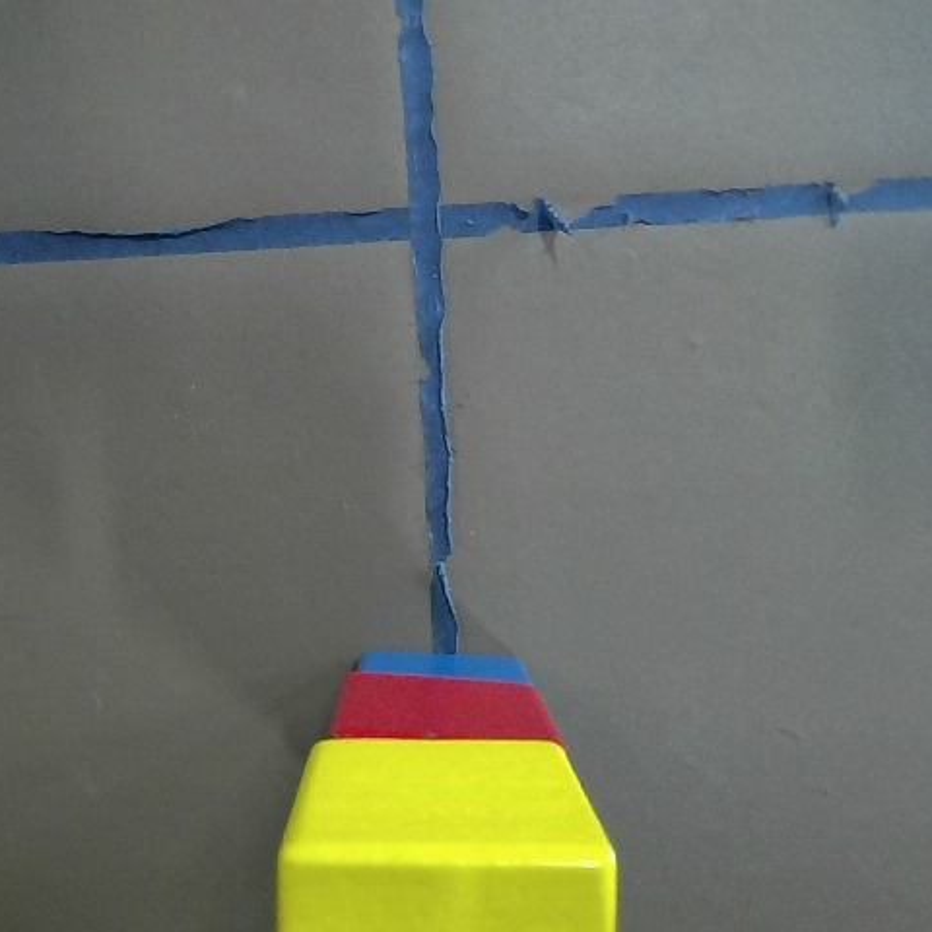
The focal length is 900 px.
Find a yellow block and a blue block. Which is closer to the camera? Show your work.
Yellow block: at (412, 835), depth ≈ 15.7 cm
Blue block: at (381, 661), depth ≈ 27.2 cm
Compare the depths: 15.7 < 27.2
Closer to the camera: yellow block
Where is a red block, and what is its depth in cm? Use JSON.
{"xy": [381, 703], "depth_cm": 22.9}
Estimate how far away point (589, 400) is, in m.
0.279
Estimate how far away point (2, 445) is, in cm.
28.1
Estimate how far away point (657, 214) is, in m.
0.276
